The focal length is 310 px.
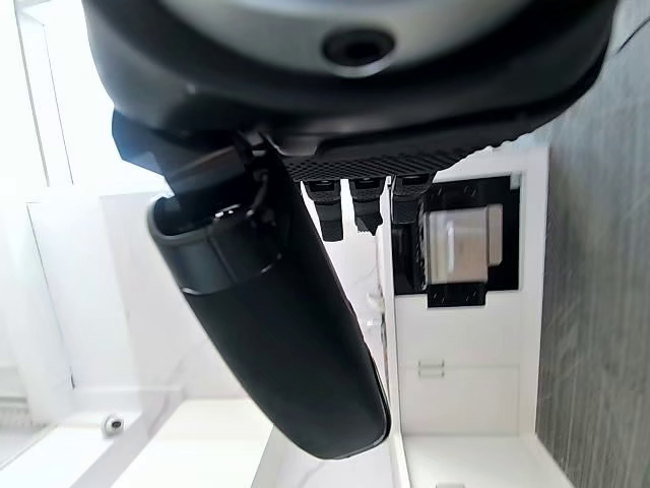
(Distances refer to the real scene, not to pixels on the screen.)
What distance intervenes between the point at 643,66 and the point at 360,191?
1.215 m

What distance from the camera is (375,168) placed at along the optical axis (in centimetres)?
8.9

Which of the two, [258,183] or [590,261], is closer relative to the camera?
[258,183]

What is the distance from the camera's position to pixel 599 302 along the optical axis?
107.7 cm

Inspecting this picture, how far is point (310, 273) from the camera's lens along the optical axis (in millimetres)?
66

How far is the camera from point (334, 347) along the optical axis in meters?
0.070

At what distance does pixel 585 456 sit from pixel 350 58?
1.729 meters

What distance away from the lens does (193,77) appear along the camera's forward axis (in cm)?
4.2

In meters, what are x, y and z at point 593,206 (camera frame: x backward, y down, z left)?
(-1.081, -0.163, -0.946)

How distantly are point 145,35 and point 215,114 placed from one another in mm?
13

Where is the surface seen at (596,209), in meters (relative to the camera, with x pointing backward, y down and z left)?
(-1.067, -0.151, -0.944)

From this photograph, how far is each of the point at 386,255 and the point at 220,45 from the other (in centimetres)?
144.5

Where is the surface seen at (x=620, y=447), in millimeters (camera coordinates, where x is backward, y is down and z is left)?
(-1003, 650, -986)

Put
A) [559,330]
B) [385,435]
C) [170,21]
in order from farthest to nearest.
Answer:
[559,330] > [385,435] > [170,21]

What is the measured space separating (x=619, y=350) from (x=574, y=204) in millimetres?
531

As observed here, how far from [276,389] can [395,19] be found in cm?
7.2

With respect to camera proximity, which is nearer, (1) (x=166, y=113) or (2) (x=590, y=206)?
(1) (x=166, y=113)

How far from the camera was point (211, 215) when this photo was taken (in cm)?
6.0

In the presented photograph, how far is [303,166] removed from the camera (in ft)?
0.267

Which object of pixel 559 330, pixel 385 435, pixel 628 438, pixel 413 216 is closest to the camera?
pixel 385 435

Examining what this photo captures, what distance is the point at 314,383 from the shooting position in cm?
7.2

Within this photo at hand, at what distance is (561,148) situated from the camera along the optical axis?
1221 millimetres

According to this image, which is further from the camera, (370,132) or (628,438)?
(628,438)
